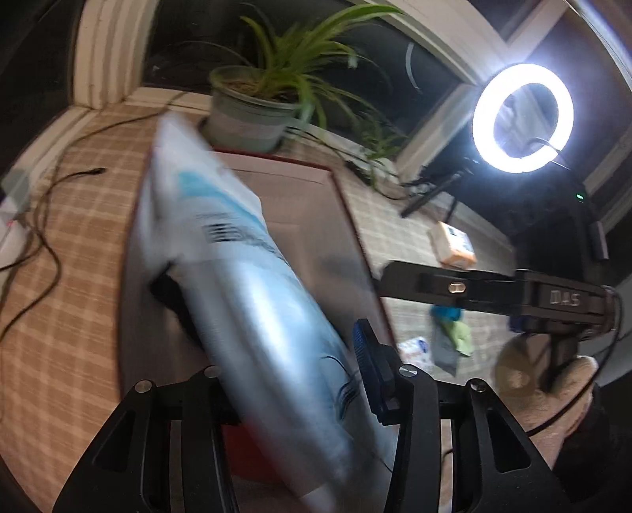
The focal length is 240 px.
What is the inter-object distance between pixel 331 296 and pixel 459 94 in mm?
515

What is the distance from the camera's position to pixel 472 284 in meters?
0.092

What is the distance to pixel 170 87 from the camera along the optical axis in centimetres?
34.0

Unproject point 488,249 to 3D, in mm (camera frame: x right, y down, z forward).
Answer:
(581, -47, 650)

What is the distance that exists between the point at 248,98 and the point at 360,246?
22.4 cm

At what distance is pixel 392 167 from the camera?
21.65 inches

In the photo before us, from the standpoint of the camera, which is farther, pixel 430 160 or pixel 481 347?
pixel 430 160

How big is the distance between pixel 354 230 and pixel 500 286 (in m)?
0.150

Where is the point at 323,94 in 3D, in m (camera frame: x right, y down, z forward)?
(0.018, -0.265, 0.313)

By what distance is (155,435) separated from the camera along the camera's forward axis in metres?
0.048

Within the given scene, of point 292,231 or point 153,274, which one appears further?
point 292,231

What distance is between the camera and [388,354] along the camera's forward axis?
0.093 m

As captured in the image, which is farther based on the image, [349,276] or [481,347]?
[481,347]

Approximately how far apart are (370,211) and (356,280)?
0.861 ft

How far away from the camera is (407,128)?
0.471 metres

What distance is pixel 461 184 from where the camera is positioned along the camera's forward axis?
0.420 metres

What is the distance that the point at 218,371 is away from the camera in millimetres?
77

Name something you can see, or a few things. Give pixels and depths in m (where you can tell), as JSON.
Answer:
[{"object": "potted spider plant", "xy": [252, 110], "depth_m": 0.261}, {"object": "red open box", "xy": [347, 221], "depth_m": 0.221}, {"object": "ring light", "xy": [521, 118]}, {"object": "checked cloth", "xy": [78, 276]}]
